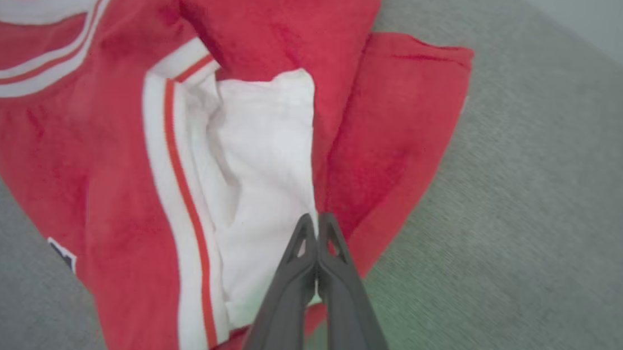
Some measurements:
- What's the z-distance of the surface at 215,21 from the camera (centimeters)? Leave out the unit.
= 16.6
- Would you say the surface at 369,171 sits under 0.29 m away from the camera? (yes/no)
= yes
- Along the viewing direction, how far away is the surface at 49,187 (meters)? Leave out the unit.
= 0.148
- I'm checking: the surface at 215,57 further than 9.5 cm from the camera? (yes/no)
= yes
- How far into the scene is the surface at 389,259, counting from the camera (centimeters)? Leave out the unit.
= 14.5
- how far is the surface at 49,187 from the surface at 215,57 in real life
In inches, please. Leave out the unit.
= 4.6
